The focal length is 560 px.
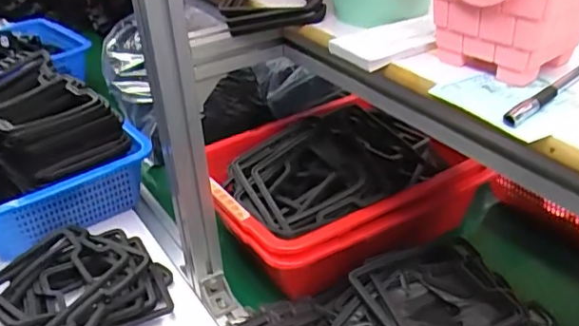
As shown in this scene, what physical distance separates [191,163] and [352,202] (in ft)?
0.990

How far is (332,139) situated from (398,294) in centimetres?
23.0

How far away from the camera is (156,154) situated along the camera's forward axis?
1072mm

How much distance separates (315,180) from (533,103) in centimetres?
39.6

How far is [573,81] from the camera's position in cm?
44.5

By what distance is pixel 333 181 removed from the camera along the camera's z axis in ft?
2.426

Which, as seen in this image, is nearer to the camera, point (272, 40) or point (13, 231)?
point (272, 40)

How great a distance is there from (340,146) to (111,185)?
371 mm

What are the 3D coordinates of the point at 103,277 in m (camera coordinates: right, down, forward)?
(-0.248, 0.152, 0.741)

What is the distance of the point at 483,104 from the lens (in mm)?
434

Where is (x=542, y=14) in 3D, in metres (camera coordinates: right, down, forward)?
(0.181, -0.106, 0.402)

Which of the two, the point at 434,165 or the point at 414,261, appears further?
the point at 434,165

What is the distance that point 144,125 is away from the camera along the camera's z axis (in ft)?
3.547

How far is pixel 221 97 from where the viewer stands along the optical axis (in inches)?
44.66

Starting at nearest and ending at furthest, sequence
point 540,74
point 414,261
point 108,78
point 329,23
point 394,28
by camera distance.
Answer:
point 540,74 < point 394,28 < point 329,23 < point 414,261 < point 108,78

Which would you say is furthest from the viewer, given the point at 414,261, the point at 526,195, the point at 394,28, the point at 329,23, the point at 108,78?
the point at 108,78

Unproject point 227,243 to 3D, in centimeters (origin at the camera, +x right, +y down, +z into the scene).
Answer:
(-10.3, 13.5, 92.3)

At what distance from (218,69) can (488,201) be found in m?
0.591

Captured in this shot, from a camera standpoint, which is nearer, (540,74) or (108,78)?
(540,74)

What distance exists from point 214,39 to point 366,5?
172 mm

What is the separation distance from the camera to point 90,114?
0.862m

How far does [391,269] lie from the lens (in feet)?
2.283

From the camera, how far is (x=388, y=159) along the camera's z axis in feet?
2.475
